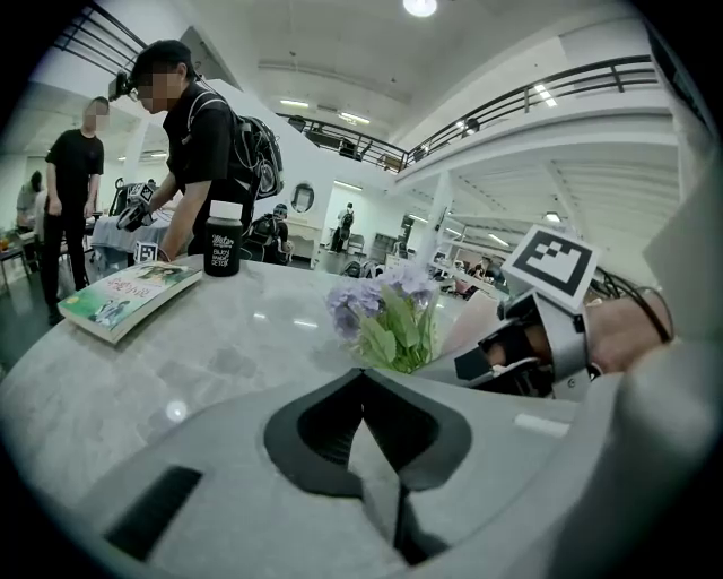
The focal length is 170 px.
The camera is separated from point (296,152) by 2.6 meters.
The distance of point (412,188) from point (304,406) is about 5.0 meters.
Relative to the camera, point (412,188) sits at a depth of 4.1 meters.
The nearer to the camera, of point (304,406) and point (292,187), is point (304,406).
From where the picture was taken, point (433,216) is about 2.7 meters away.
The segment joining point (432,387) and point (296,152) has a length of 3.9 meters.
The camera is separated from point (303,190) by 2.9 meters.
